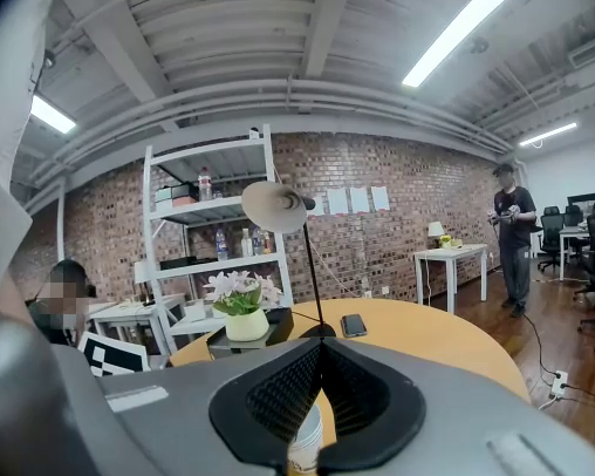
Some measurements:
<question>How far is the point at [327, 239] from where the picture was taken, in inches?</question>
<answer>about 72.4 in</answer>
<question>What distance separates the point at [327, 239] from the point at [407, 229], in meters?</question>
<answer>about 1.054 m</answer>
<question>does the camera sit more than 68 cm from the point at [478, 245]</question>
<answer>yep</answer>
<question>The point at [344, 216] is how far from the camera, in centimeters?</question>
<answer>about 187.2 cm</answer>
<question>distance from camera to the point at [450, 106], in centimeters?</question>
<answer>about 175.4 cm</answer>
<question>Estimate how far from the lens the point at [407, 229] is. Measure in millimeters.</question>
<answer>about 1937 mm</answer>
